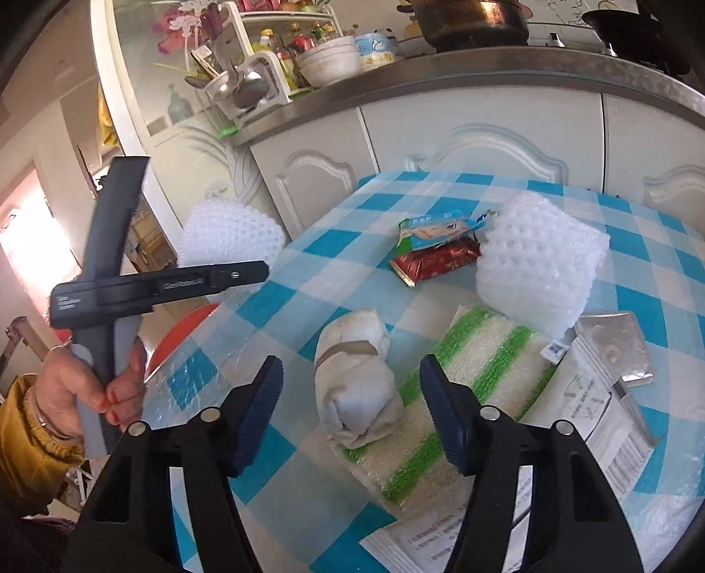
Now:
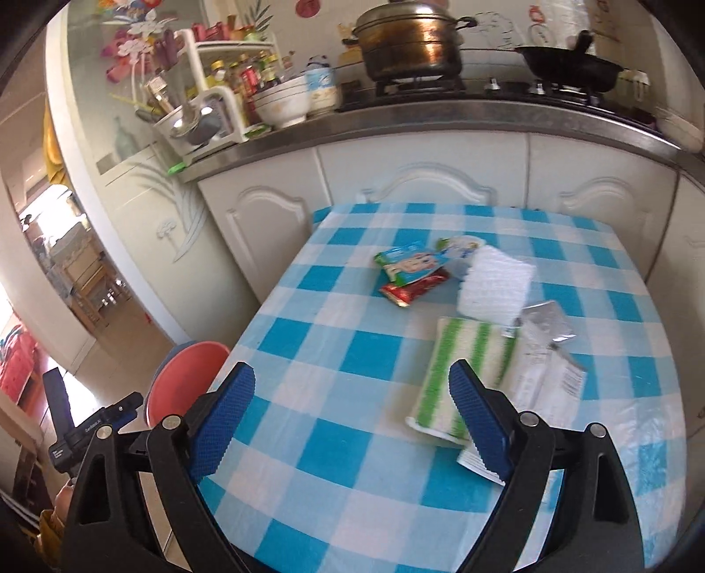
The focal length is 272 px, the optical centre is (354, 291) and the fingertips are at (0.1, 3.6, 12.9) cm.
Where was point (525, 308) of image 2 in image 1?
[588, 316]
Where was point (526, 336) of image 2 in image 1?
[578, 361]
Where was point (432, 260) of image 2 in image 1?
[460, 226]
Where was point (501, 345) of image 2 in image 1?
[535, 371]
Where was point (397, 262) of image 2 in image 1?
[416, 227]
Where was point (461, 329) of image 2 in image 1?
[481, 327]
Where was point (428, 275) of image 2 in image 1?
[448, 243]
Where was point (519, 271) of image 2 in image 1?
[578, 235]
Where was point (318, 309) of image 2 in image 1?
[311, 276]
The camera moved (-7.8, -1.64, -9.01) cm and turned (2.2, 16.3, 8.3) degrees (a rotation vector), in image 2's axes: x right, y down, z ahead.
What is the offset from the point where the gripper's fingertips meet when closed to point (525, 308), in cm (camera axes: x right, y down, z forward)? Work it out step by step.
Match in image 1: (588, 316)
Lens distortion: too large to triangulate
Depth by eye ≈ 27.1 cm
Right of the camera ≈ 20.0 cm
Down from the camera ≈ 1.9 cm
From the fingertips = (right, down, depth) − fingertips = (20.0, 1.9, 27.1) − (0.1, 3.6, 12.9) = (19.9, -1.7, 14.2) cm
Between the fingers? no
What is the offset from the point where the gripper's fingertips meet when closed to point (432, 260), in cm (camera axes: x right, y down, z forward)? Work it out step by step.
Match in image 1: (460, 226)
Lens distortion: small
Corrected for the turn = (460, 226) rotated by (-2.2, -16.3, -8.3) degrees = (369, 232)
Disparity in x = 369 − 432 = -63 px
Pixels from centre = 369 − 354 = 15 px
Depth = (focal length × move right − pixels from centre × move ahead) / disparity = (272 × (-7.8) − 15 × (-9.01)) / (-63) = (-2121.6 − (-135.15)) / (-63) = -1986.45 / (-63) = 31.5 cm
Right of the camera ≈ 9.4 cm
Down from the camera ≈ -3.8 cm
From the fingertips = (right, down, depth) − fingertips = (9.4, -3.8, 31.5) − (0.1, 3.6, 12.9) = (9.3, -7.4, 18.6) cm
Between the fingers? no
